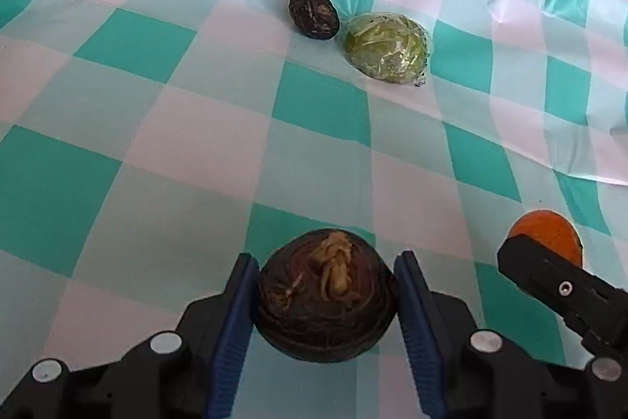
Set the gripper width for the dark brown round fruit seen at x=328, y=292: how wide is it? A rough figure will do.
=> About 4 centimetres.
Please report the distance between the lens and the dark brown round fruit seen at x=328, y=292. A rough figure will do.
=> About 10 centimetres.
